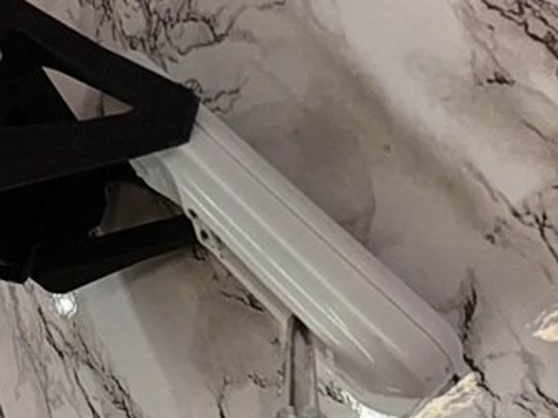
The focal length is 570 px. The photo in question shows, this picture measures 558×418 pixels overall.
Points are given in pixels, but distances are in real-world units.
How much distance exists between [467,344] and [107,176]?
14.1 cm

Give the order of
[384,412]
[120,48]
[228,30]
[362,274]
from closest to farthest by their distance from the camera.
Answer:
[362,274], [384,412], [228,30], [120,48]

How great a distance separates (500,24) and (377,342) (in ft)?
0.317

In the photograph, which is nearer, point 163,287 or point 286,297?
point 286,297

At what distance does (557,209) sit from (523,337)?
0.114 ft

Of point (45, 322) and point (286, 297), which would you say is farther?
point (45, 322)

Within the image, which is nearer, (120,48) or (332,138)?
(332,138)

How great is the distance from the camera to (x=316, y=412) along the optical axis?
10.8 cm

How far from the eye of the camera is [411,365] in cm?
11.4

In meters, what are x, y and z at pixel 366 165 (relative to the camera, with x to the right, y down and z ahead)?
(0.026, -0.013, 0.171)

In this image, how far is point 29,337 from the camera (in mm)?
266

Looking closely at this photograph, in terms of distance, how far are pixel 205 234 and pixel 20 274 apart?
9.2 cm

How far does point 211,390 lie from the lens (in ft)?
0.648

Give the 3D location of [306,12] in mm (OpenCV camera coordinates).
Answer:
(9, -67, 187)

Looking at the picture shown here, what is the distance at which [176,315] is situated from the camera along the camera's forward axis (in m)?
0.209

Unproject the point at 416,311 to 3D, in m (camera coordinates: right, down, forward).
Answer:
(0.029, 0.022, 0.118)

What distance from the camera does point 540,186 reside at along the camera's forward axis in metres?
0.141

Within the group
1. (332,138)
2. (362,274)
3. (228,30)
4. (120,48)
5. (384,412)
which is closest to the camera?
(362,274)

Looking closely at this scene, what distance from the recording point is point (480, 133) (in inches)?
5.94

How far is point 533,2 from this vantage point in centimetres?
14.3

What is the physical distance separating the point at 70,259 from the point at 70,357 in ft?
0.247

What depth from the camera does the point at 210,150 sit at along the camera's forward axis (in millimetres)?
143

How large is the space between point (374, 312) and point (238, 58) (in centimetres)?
11.9
